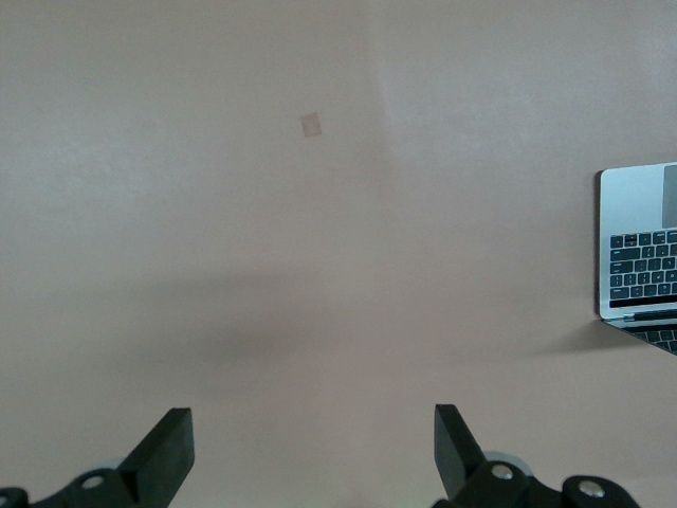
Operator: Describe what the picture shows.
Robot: Two black gripper fingers reach in from the bottom over a plain pale surface, with a partly visible silver laptop at the right edge and a small tan square near the top.
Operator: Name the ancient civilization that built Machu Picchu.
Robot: The Inca
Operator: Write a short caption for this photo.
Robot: Open laptop beside a robot gripper
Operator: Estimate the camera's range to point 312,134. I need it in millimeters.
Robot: 551 millimetres.
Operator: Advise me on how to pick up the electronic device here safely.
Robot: Close it first, then support its base
